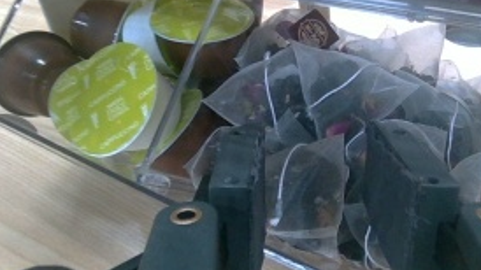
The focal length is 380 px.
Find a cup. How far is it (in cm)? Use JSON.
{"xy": [32, 58], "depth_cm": 21.0}
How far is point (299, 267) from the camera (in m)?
0.124
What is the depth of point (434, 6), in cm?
10.8
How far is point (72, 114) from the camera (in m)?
0.176
